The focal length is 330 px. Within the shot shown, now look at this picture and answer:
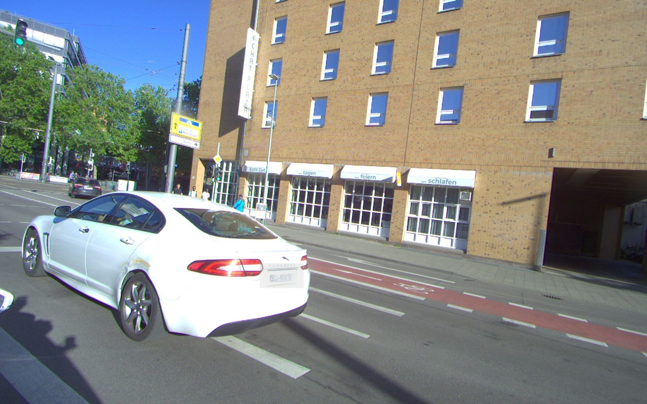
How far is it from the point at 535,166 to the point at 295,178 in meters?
13.2

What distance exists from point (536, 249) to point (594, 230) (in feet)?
55.5

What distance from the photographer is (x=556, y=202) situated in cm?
2754

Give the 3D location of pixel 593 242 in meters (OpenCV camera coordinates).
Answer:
(21.12, 2.39, 26.19)

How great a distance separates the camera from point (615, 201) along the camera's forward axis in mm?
23559

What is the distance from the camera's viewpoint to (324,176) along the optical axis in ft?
63.6

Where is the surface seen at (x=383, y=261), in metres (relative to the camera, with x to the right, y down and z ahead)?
(2.21, 1.85, 12.64)

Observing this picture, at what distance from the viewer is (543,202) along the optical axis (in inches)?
557

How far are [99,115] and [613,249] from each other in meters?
69.3

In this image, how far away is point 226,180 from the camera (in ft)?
92.7

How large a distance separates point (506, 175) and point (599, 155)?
3286mm

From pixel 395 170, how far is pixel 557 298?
31.2 feet

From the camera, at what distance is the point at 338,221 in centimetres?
1923

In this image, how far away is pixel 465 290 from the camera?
877cm

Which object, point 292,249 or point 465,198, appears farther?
point 465,198

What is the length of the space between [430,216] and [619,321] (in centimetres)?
946

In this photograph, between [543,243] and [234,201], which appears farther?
[234,201]

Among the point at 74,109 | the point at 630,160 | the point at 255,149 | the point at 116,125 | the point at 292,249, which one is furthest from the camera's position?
the point at 116,125

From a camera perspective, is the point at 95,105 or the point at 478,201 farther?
the point at 95,105

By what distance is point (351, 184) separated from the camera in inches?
768

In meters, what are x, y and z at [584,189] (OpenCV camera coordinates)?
(15.26, -1.25, 19.56)

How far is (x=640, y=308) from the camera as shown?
9.45 metres

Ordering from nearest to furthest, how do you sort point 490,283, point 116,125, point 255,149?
point 490,283 → point 255,149 → point 116,125
